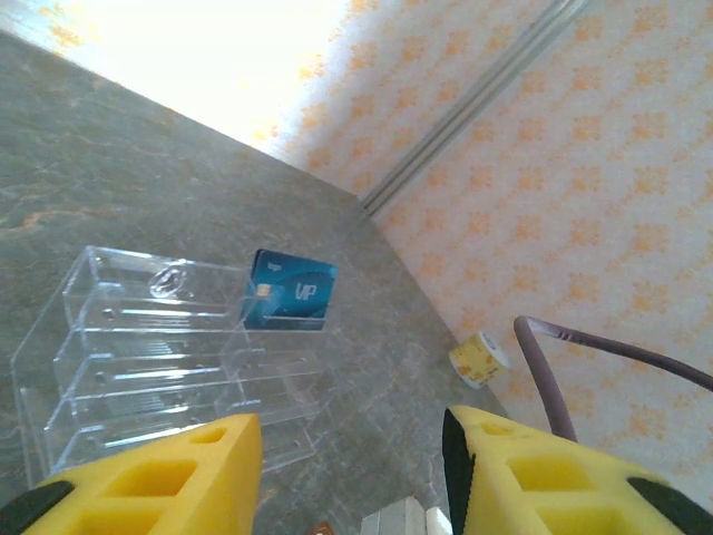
Prompt: What direction, left or right, puts the gripper in line with the bright blue credit card at [291, 292]?
Response: left

Prompt: What distance along the pointing axis separates the jaws from the bright blue credit card at [291, 292], in m?
Response: 0.211m

